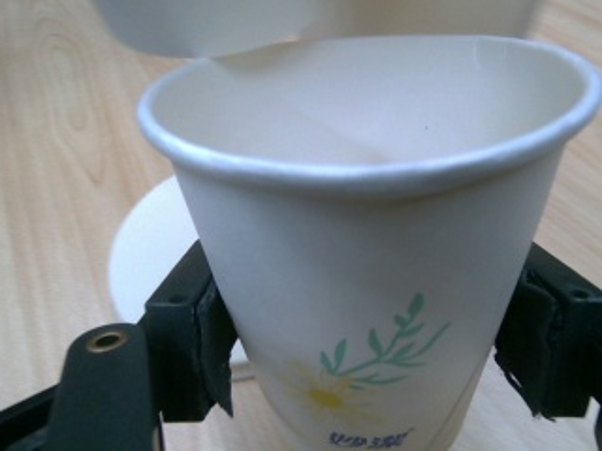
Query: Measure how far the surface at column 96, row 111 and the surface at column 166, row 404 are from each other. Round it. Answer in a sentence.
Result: Between the surface at column 96, row 111 and the surface at column 166, row 404, the distance is 9 inches.
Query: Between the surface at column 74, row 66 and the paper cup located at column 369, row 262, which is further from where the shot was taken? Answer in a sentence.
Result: Between the surface at column 74, row 66 and the paper cup located at column 369, row 262, the one that lies farther from the camera is the surface at column 74, row 66.
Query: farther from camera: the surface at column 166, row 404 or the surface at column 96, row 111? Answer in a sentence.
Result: Looking at the surface at column 166, row 404 and the surface at column 96, row 111, the one further back is the surface at column 96, row 111.
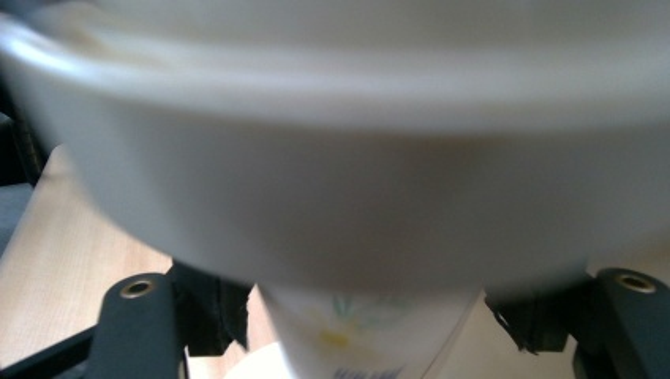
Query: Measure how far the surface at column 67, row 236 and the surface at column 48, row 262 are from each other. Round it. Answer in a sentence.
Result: Between the surface at column 67, row 236 and the surface at column 48, row 262, the distance is 1 inch.
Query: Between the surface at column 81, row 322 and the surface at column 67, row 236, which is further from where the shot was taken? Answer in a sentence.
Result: Between the surface at column 81, row 322 and the surface at column 67, row 236, the one that lies farther from the camera is the surface at column 67, row 236.
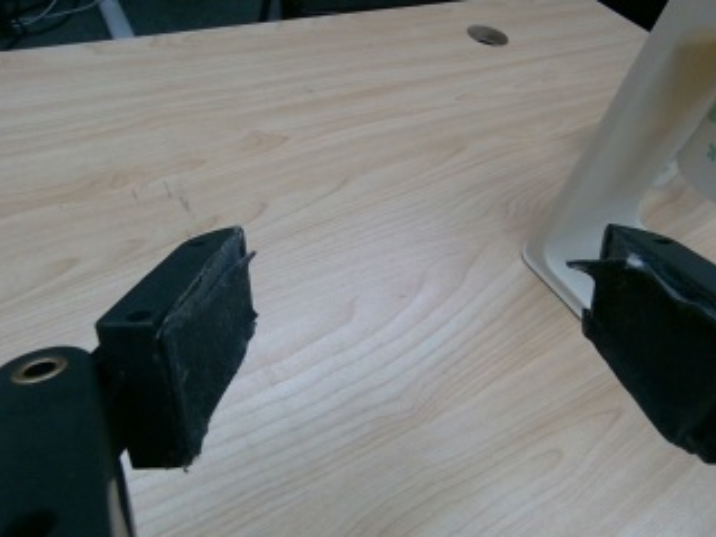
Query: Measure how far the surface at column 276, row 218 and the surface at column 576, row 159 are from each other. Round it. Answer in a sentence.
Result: Between the surface at column 276, row 218 and the surface at column 576, row 159, the distance is 11 inches.
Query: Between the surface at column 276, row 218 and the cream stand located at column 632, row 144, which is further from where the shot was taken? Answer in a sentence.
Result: Between the surface at column 276, row 218 and the cream stand located at column 632, row 144, the one that lies farther from the camera is the surface at column 276, row 218.
